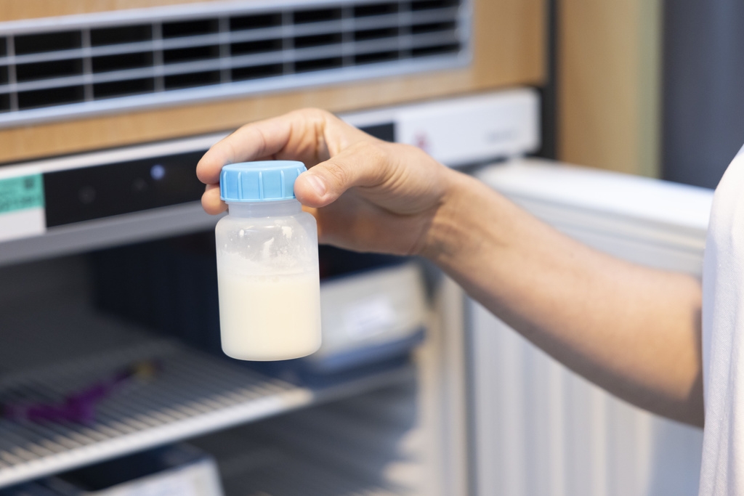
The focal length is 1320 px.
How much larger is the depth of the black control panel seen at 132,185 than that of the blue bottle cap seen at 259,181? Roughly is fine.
about 9 inches
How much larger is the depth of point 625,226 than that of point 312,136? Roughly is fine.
about 6 inches
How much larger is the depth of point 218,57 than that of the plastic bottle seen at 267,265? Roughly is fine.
about 10 inches
